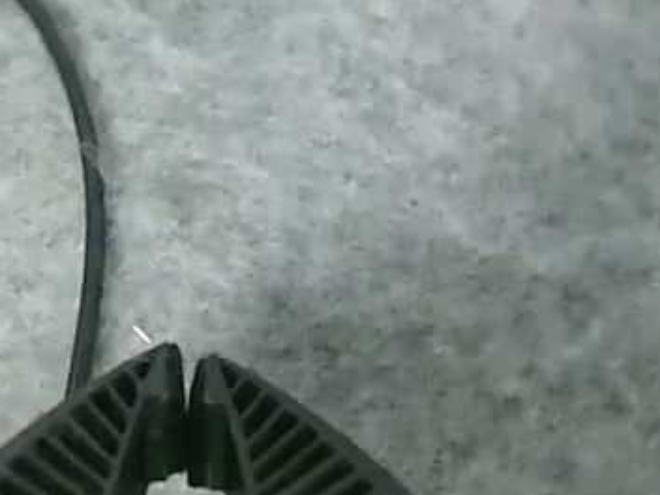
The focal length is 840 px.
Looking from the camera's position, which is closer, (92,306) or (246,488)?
(246,488)

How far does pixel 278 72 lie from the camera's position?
0.165 metres

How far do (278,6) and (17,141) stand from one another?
0.191 feet

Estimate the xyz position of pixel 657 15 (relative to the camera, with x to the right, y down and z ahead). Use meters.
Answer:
(0.061, -0.044, 0.165)

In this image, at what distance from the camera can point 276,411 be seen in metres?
0.116

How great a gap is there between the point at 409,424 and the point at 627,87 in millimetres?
75

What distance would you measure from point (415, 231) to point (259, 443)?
6.0 cm

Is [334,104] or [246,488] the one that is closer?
[246,488]

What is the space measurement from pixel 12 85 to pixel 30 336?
0.051m

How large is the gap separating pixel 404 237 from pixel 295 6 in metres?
0.051

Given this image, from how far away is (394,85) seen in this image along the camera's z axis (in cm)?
16.4

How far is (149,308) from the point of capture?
157mm

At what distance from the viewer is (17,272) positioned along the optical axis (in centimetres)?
15.7

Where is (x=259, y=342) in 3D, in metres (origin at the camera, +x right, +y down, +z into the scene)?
(-0.013, 0.018, 0.156)

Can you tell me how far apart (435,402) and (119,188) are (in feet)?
0.235

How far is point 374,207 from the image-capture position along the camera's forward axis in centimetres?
16.0

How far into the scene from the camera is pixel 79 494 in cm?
9.8

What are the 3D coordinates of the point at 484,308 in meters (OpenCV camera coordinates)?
(0.028, 0.011, 0.156)

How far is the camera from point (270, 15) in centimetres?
16.7

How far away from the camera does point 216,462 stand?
0.395 ft
